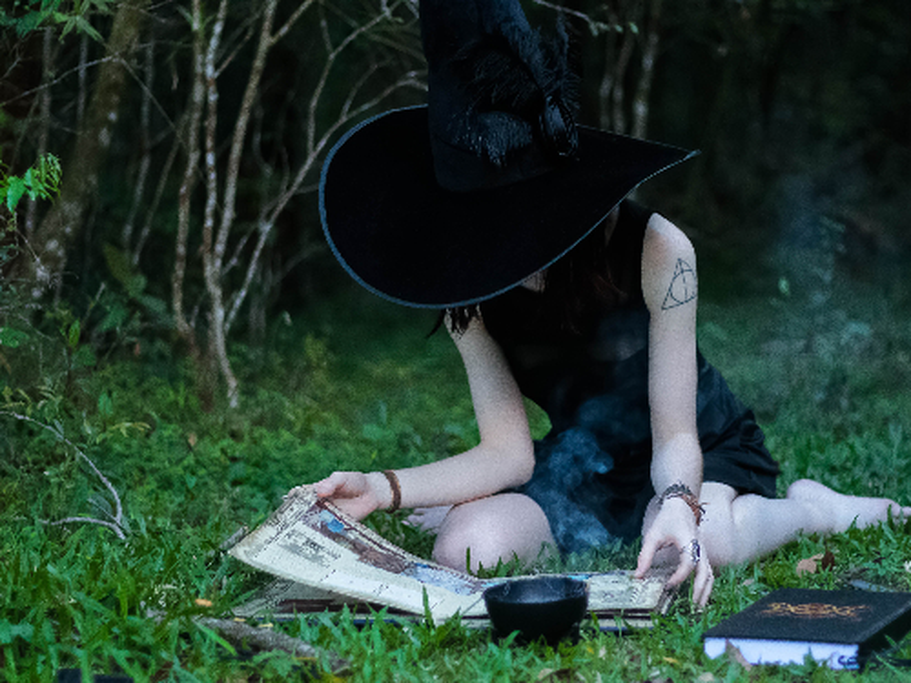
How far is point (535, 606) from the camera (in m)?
2.076
